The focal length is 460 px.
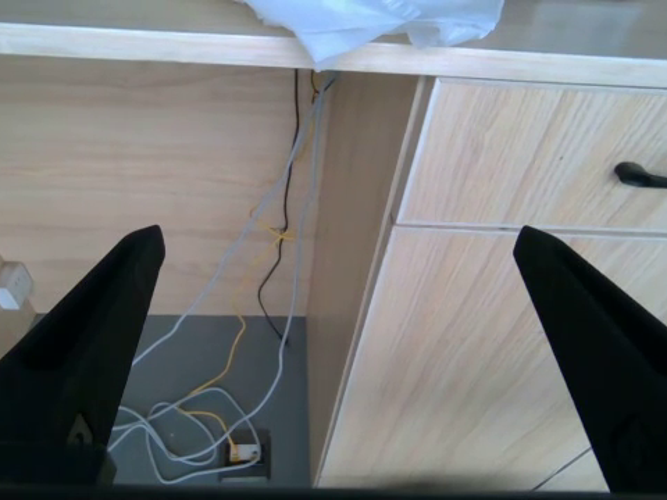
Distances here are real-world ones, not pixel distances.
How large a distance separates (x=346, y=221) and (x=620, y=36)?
34.6 cm

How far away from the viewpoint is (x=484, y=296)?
455mm

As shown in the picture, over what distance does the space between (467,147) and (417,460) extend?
2.044 feet

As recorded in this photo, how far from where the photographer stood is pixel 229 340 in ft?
3.942

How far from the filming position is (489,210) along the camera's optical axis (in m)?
0.371

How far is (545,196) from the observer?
14.33 inches

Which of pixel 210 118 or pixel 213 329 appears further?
pixel 213 329

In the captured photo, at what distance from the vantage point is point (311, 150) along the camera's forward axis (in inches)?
35.54

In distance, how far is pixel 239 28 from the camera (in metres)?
0.271

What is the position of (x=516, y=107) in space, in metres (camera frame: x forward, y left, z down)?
(0.307, -0.117, -0.091)

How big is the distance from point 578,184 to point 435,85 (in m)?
0.147

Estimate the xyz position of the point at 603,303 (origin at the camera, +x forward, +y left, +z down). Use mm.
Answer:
(104, -59, 12)

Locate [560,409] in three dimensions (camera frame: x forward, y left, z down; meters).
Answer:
(0.656, -0.312, 0.219)

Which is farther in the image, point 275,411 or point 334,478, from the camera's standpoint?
point 275,411

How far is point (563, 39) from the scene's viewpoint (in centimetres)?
29.5

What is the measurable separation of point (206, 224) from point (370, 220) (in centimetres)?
65.3

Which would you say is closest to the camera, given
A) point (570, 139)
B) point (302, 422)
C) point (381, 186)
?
point (570, 139)

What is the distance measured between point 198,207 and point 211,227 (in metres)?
0.060

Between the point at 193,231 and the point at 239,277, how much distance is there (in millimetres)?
177

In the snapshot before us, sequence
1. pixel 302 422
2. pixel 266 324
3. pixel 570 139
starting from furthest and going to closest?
pixel 266 324 > pixel 302 422 > pixel 570 139

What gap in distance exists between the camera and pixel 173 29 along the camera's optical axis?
0.847 feet

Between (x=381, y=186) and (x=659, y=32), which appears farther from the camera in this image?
(x=381, y=186)

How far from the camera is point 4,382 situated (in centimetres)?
7.4
